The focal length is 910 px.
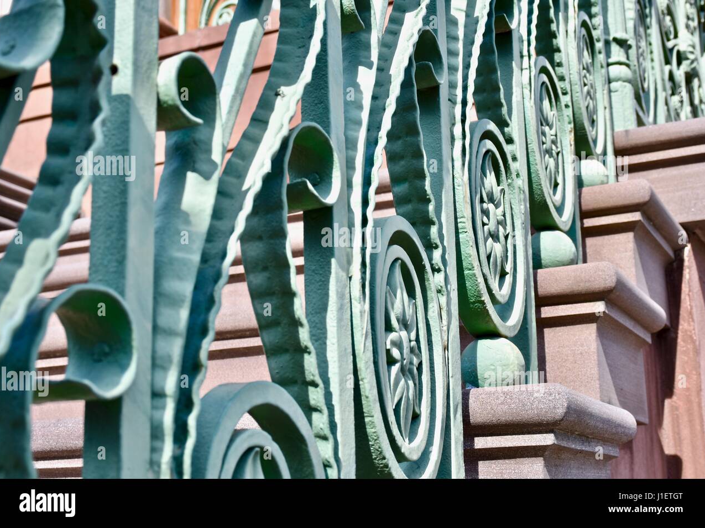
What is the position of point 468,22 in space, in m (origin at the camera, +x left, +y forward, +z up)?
(-0.23, 1.81, 0.48)

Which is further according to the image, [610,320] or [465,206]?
[610,320]

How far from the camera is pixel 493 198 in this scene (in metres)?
1.86

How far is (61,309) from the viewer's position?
70 cm

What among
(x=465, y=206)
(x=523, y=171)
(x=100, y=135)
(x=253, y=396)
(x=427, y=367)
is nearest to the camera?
(x=100, y=135)

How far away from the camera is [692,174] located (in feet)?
9.39

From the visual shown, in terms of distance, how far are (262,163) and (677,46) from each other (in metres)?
3.86

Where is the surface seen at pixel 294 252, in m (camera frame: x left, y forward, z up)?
(0.16, 2.53, 0.03)

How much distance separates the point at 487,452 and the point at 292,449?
69cm

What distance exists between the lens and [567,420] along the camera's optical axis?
155 centimetres

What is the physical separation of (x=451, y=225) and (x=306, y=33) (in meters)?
0.54

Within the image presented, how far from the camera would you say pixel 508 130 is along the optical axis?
2018mm

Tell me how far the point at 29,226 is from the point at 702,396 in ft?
8.43

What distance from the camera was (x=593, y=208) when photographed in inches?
101

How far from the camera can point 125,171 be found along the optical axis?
79cm

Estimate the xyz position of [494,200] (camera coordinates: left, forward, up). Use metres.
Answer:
(-0.29, 1.86, 0.13)

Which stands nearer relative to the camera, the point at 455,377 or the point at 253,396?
the point at 253,396

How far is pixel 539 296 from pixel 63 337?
120 centimetres

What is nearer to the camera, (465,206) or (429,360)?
(429,360)

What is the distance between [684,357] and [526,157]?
1154 millimetres

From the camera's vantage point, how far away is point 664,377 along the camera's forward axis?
290cm

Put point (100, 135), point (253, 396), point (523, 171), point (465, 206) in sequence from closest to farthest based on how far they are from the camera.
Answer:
1. point (100, 135)
2. point (253, 396)
3. point (465, 206)
4. point (523, 171)
